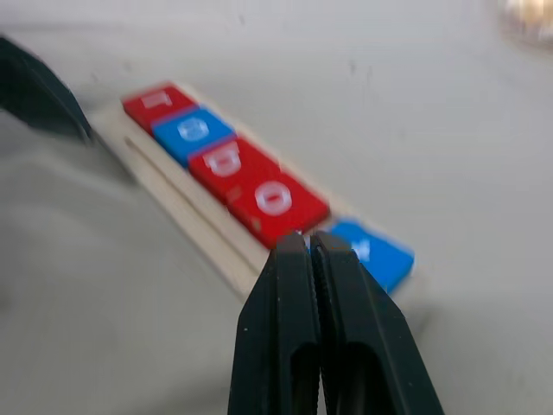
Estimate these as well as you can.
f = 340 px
**If the camera swivels sideways, in which direction, left or right, is the red block at pixel (162, 101) lost before it is ever centred?**
right

**If the image were displayed upside down on a monitor, which of the red tile at pixel (231, 164) or the red block at pixel (162, 101) would a viewer see further down the screen?**
the red block

